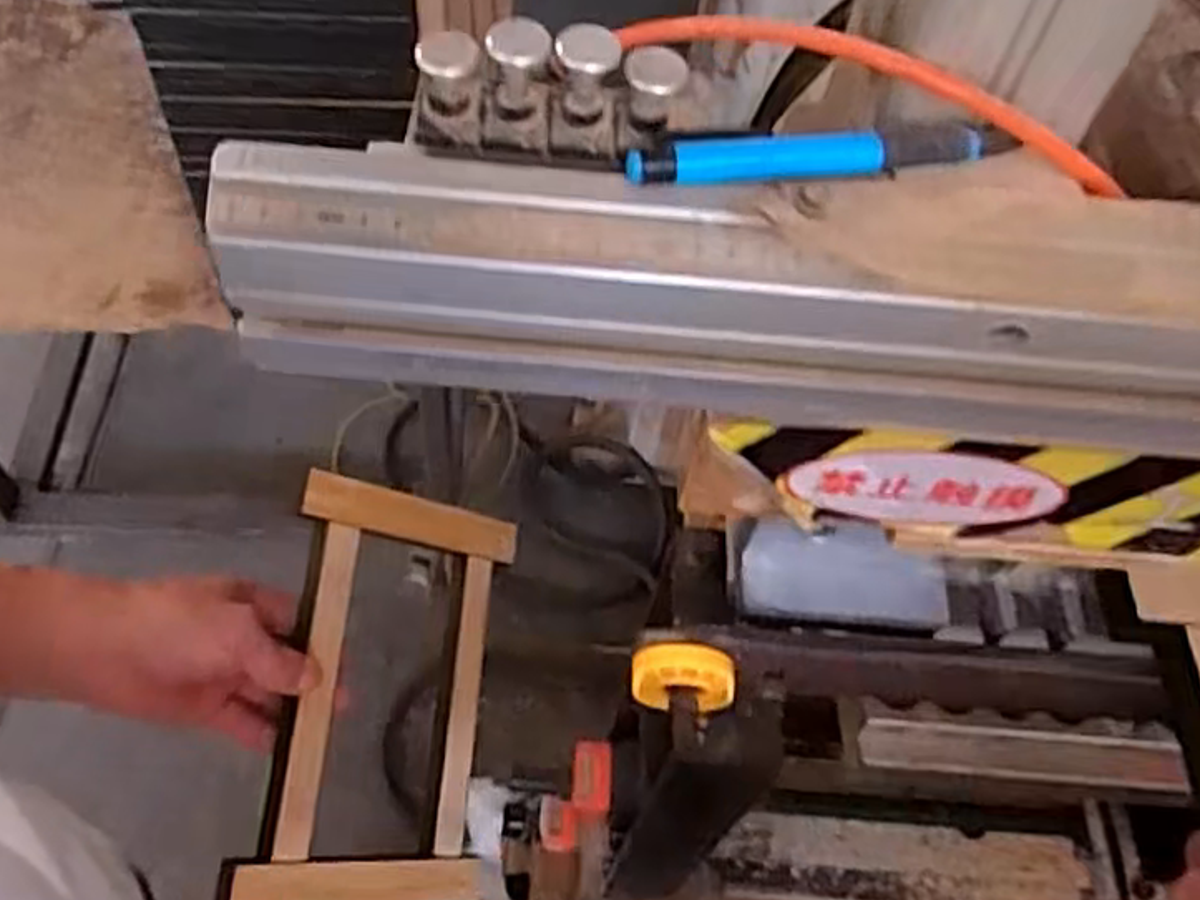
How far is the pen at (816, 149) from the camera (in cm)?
32.6
